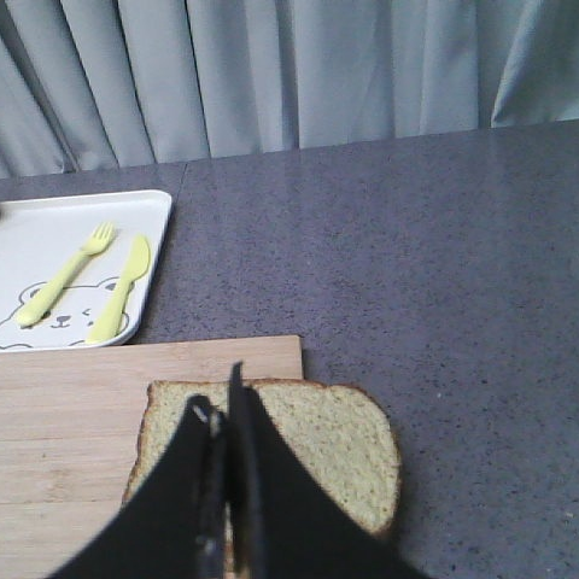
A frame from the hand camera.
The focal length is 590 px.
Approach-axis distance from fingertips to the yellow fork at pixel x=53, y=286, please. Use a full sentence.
Measured along the approach axis, the fingertips are short of the yellow fork at pixel x=53, y=286 by 38.7 cm.
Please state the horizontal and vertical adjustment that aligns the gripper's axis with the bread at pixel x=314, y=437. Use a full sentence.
The sideways and vertical offset from the gripper's axis to the bread at pixel x=314, y=437 is 5.0 cm right and 12.4 cm down.
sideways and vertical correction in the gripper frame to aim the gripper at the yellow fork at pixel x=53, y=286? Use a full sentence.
The in-plane displacement from the gripper axis to the yellow fork at pixel x=53, y=286 amounts to 14.6 cm left and 12.1 cm down.
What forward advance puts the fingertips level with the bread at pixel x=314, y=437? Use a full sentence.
The forward distance from the fingertips along the gripper's axis to the bread at pixel x=314, y=437 is 17.4 cm.
